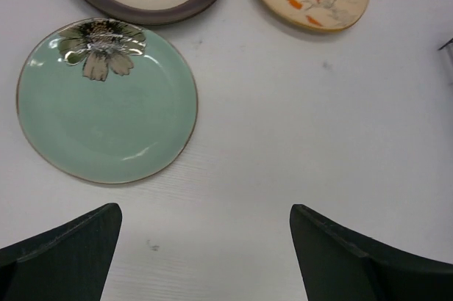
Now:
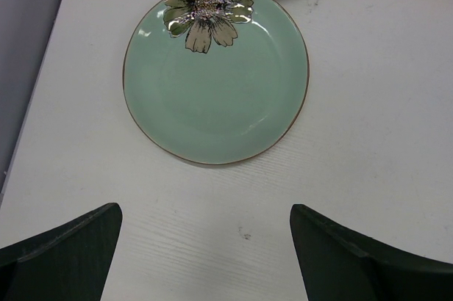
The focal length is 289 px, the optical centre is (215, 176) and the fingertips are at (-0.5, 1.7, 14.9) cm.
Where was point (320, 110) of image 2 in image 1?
[210, 130]
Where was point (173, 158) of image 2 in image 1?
[75, 180]
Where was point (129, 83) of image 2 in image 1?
[23, 109]
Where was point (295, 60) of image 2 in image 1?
[185, 88]
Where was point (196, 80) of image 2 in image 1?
[96, 106]
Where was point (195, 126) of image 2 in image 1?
[96, 149]
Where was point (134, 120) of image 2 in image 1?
[31, 145]
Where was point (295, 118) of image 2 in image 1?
[189, 138]
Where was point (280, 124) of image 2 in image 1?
[176, 143]
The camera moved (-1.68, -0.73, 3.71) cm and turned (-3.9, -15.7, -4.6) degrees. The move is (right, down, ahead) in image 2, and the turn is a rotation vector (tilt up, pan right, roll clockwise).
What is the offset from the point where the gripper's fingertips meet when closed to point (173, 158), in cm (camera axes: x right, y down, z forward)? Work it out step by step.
Match in image 1: (75, 180)
Lens distortion: small
With the camera's turn undone = (75, 180) rotated by (3.9, 15.7, 4.6) degrees = (164, 153)
Parallax in x = 164 − 173 = -9 px, too small to triangulate
Depth by eye ≈ 32.4 cm
Right of the camera = (x − centre x) × depth / focal length = (173 − 215) × 32.4 / 289 = -4.7 cm
Down from the camera = (y − centre y) × depth / focal length = (158 − 176) × 32.4 / 289 = -2.0 cm
Offset = (right, down, depth) − fingertips = (-4.7, -2.0, 32.4) − (-0.5, 1.7, 14.9) = (-4.2, -3.7, 17.5) cm
Between the fingers? no
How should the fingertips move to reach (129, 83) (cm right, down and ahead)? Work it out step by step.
Match in image 1: (23, 109)
Lens distortion: small
With the camera's turn undone = (23, 109) rotated by (3.9, 15.7, 4.6) degrees = (125, 87)
Parallax in x = 125 − 129 = -4 px, too small to triangulate
Depth by eye ≈ 31.5 cm
Right of the camera ≈ -9.6 cm
Down from the camera ≈ -10.3 cm
Offset = (right, down, depth) − fingertips = (-9.6, -10.3, 31.5) − (-0.5, 1.7, 14.9) = (-9.1, -12.0, 16.6) cm
Between the fingers? no
